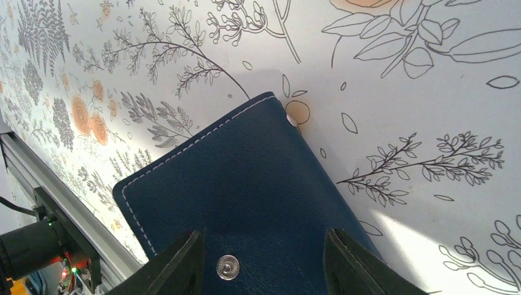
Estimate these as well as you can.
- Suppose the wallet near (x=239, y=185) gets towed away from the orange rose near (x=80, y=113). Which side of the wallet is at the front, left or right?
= right
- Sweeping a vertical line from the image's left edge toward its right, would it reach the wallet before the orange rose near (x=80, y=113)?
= no
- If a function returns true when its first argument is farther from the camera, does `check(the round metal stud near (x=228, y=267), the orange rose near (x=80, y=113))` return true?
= no
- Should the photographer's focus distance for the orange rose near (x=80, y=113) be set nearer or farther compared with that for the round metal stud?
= farther
